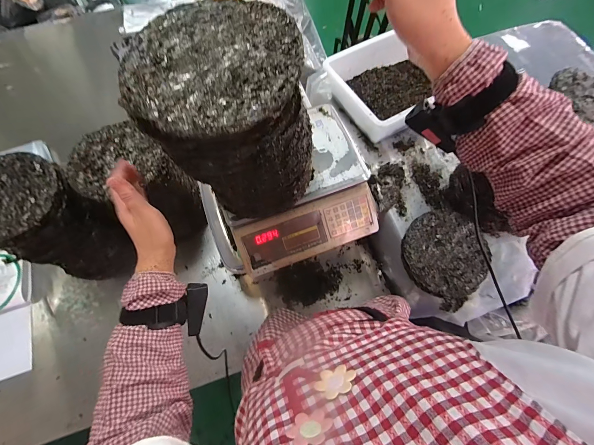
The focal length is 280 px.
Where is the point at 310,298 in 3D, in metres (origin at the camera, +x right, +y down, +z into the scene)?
(0.037, 0.214, 0.784)

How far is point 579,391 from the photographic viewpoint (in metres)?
0.188

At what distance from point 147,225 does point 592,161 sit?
47.9 centimetres

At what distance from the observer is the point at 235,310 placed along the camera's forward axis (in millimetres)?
767

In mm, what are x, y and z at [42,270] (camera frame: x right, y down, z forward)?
(-715, 136, 789)

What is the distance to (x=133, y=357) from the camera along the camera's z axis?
333 millimetres

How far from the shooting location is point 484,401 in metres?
0.214

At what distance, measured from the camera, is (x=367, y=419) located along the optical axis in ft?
0.771

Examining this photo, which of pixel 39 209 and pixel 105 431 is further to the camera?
pixel 39 209

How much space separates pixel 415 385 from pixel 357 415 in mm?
57

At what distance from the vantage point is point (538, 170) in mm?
273

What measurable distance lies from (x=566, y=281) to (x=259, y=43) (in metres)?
0.385

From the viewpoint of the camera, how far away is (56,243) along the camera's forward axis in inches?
24.08

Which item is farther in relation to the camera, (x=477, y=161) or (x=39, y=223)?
(x=39, y=223)

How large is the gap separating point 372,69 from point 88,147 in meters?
0.784

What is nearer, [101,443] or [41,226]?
[101,443]

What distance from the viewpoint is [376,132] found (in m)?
0.726

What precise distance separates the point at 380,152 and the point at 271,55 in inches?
21.39

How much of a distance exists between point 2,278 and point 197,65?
91.5cm

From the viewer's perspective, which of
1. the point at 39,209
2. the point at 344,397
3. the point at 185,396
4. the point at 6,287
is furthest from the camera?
the point at 6,287

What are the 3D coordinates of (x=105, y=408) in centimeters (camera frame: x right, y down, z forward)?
(-21.3, 20.8, 31.1)

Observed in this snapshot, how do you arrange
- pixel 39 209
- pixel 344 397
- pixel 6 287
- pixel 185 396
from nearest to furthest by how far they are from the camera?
pixel 344 397 → pixel 185 396 → pixel 39 209 → pixel 6 287

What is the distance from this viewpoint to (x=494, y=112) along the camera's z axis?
0.887ft
